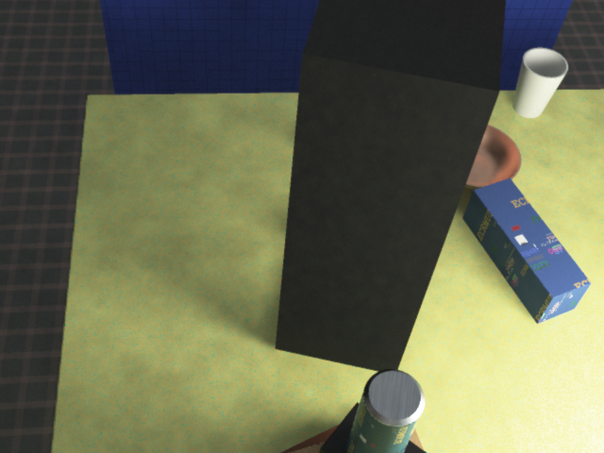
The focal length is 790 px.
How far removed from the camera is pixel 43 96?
2204 mm

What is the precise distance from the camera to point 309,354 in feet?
3.487

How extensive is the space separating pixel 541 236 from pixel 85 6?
180.1 cm

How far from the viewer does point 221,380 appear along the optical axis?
1.037m

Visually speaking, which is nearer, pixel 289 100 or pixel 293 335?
pixel 293 335

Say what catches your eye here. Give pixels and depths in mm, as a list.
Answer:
- cup (537, 86): 1308 mm

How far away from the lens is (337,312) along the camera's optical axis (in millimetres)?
966

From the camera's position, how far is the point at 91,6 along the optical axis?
245.1cm

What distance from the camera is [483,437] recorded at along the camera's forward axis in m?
1.016

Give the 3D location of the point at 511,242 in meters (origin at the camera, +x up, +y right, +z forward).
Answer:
(-0.022, 0.297, 1.120)

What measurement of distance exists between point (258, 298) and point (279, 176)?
229mm

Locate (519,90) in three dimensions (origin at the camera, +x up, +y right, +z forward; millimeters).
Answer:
(231, 369, 1345)

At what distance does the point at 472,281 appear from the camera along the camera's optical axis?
3.806ft

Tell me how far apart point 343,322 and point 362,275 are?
11.0cm

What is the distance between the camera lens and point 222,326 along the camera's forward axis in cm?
108.6

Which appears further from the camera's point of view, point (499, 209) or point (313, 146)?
point (499, 209)

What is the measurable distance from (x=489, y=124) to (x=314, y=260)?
60.1cm

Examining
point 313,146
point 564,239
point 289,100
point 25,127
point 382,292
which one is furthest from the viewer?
point 25,127
